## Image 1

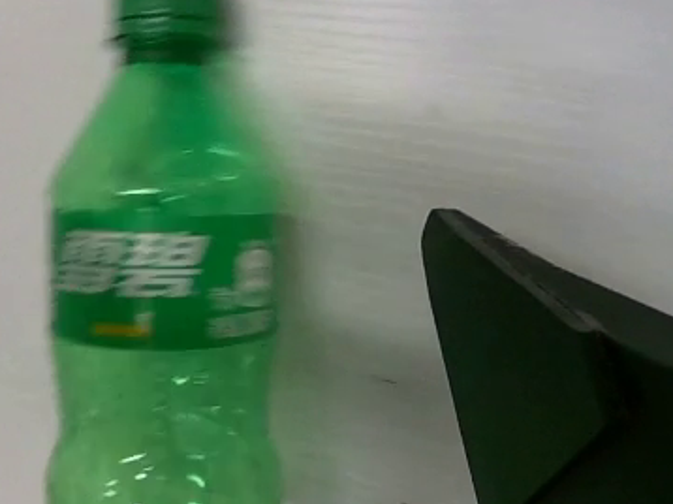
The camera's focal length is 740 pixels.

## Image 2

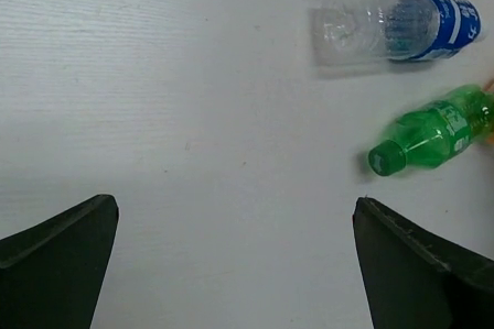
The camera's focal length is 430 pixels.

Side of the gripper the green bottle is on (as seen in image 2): right
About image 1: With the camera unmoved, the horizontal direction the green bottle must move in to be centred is right.
